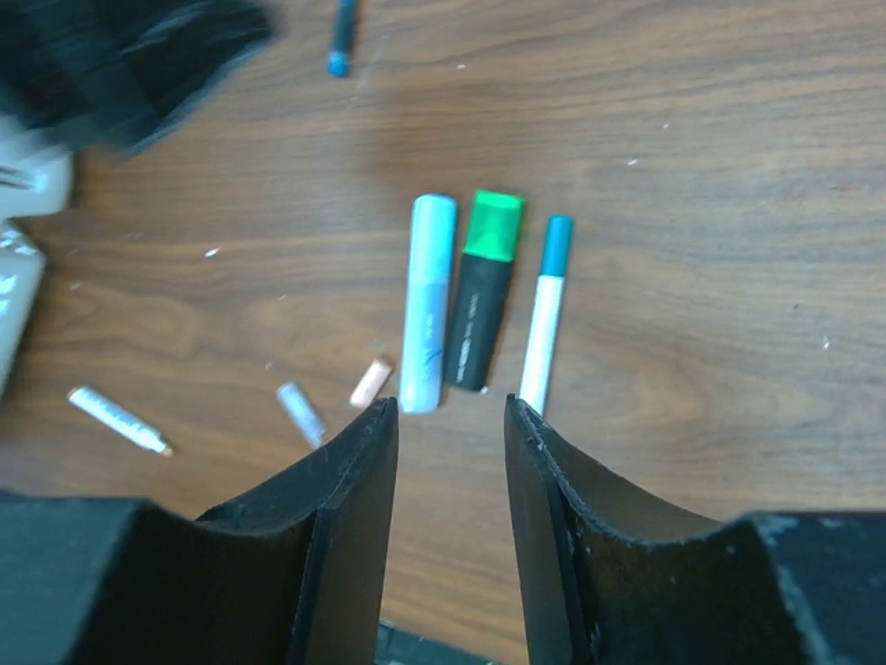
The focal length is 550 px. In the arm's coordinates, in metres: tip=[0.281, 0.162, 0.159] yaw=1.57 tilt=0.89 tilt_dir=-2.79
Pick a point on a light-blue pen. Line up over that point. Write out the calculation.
Light-blue pen: at (428, 320)
Spot straight below the gripper: (565, 360)
Gap right in the picture ≈ -0.070 m
Gap up in the picture ≈ 0.020 m
Picture right, in the arm's axes = (cos(yaw), sin(yaw)) = (cos(1.57), sin(1.57)) = (0.001, 1.000)
Picture up, in the arm's axes = (-sin(yaw), cos(yaw)) = (-1.000, 0.001)
Move = gap right × picture right + gap up × picture up = -0.070 × (0.001, 1.000) + 0.020 × (-1.000, 0.001) = (-0.020, -0.070) m
New position = tip + move = (0.281, 0.162) + (-0.020, -0.070) = (0.261, 0.092) m
Length of the move = √((-0.020)² + (-0.070)²) = 0.073 m
Lined up to begin with (within 0.02 m)? 0.073 ≥ 0.02, so no
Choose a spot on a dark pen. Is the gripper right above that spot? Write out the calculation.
Dark pen: at (476, 331)
Spot straight below the gripper: (565, 360)
Gap right in the picture ≈ -0.043 m
Gap up in the picture ≈ 0.015 m
Picture right, in the arm's axes = (cos(yaw), sin(yaw)) = (cos(1.57), sin(1.57)) = (0.001, 1.000)
Picture up, in the arm's axes = (-sin(yaw), cos(yaw)) = (-1.000, 0.001)
Move = gap right × picture right + gap up × picture up = -0.043 × (0.001, 1.000) + 0.015 × (-1.000, 0.001) = (-0.015, -0.043) m
New position = tip + move = (0.281, 0.162) + (-0.015, -0.043) = (0.266, 0.119) m
Length of the move = √((-0.015)² + (-0.043)²) = 0.046 m
Lined up (within 0.02 m)? 0.046 ≥ 0.02, so no
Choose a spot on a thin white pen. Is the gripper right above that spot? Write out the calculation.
Thin white pen: at (539, 348)
Spot straight below the gripper: (565, 360)
Gap right in the picture ≈ -0.011 m
Gap up in the picture ≈ 0.006 m
Picture right, in the arm's axes = (cos(yaw), sin(yaw)) = (cos(1.57), sin(1.57)) = (0.001, 1.000)
Picture up, in the arm's axes = (-sin(yaw), cos(yaw)) = (-1.000, 0.001)
Move = gap right × picture right + gap up × picture up = -0.011 × (0.001, 1.000) + 0.006 × (-1.000, 0.001) = (-0.006, -0.011) m
New position = tip + move = (0.281, 0.162) + (-0.006, -0.011) = (0.275, 0.151) m
Length of the move = √((-0.006)² + (-0.011)²) = 0.013 m
Lined up (within 0.02 m)? 0.013 < 0.02, so yes
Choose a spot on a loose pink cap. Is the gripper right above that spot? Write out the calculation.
Loose pink cap: at (370, 381)
Spot straight below the gripper: (565, 360)
Gap right in the picture ≈ -0.113 m
Gap up in the picture ≈ -0.016 m
Picture right, in the arm's axes = (cos(yaw), sin(yaw)) = (cos(1.57), sin(1.57)) = (0.001, 1.000)
Picture up, in the arm's axes = (-sin(yaw), cos(yaw)) = (-1.000, 0.001)
Move = gap right × picture right + gap up × picture up = -0.113 × (0.001, 1.000) + (-0.016) × (-1.000, 0.001) = (0.016, -0.113) m
New position = tip + move = (0.281, 0.162) + (0.016, -0.113) = (0.297, 0.049) m
Length of the move = √(0.016² + (-0.113)²) = 0.114 m
Lined up (within 0.02 m)? 0.114 ≥ 0.02, so no
